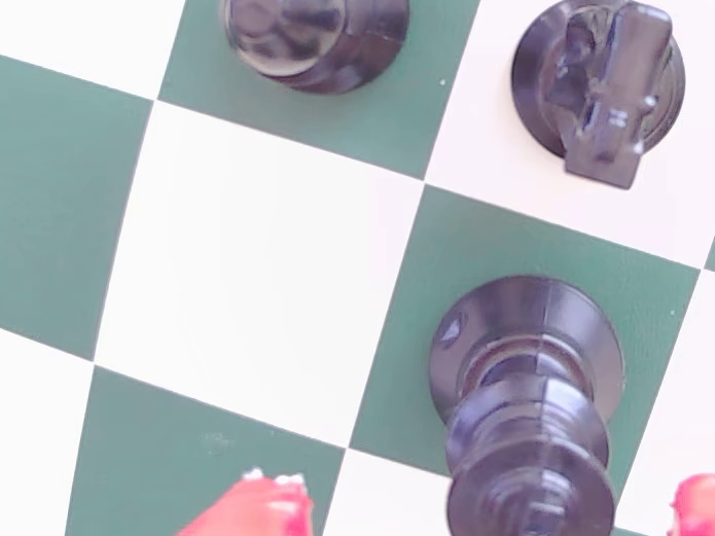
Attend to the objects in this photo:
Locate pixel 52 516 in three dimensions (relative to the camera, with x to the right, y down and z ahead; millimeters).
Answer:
(-45, 36, 174)

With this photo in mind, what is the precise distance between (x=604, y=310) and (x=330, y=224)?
0.118ft

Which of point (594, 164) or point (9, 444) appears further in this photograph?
point (9, 444)

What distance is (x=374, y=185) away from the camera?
15.9 cm

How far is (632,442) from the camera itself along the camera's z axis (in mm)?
161

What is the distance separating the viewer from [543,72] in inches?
5.53

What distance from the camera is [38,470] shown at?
173 mm

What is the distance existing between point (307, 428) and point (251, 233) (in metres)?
0.03

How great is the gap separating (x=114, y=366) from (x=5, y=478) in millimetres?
26

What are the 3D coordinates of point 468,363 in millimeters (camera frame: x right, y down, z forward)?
(13, 11, 148)

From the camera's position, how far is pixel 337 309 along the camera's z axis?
16.2cm

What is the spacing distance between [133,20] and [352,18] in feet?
0.13

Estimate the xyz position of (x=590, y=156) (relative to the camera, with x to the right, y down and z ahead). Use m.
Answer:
(0.022, -0.011, 0.120)

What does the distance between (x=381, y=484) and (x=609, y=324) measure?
0.04 m

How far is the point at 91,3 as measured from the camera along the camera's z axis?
0.16m

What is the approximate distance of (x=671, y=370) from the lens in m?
0.16

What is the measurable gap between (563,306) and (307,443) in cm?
4.0

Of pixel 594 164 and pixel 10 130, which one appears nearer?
pixel 594 164

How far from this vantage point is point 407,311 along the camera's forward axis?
0.529 ft

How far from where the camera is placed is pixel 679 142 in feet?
0.50
